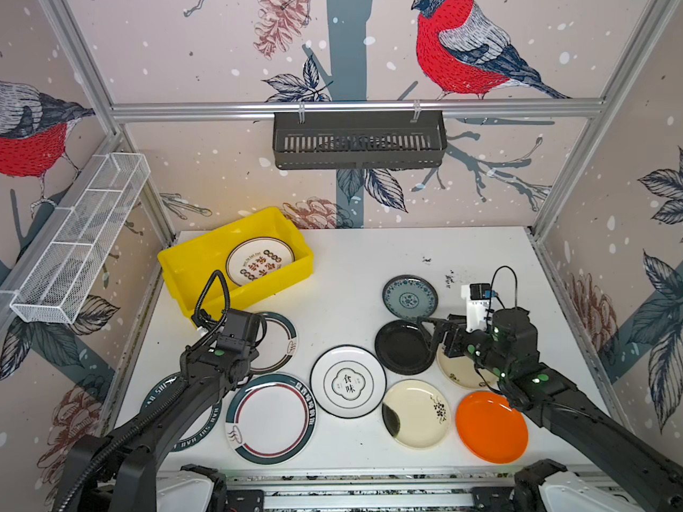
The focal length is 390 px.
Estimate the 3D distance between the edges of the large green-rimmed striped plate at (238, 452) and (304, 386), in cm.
19.1
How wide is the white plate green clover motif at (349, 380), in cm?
17.9
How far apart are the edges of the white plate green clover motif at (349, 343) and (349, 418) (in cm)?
17.6
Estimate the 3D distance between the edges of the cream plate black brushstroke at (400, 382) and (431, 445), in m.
0.141
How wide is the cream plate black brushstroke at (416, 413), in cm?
15.7
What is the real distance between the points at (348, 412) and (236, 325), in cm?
34.6
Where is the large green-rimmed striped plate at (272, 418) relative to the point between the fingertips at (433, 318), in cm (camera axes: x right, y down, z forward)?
-34.9, 22.6, 3.2
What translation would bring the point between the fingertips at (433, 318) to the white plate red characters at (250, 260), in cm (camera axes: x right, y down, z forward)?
-46.3, -12.7, 33.7
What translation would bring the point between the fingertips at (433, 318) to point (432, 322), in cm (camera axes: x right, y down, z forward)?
-2.3, -0.3, -8.0
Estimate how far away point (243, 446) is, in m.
0.818
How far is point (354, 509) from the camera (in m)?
0.760
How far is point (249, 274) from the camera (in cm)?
113.3
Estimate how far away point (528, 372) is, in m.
0.642
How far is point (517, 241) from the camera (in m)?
1.228
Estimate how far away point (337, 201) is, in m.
1.227
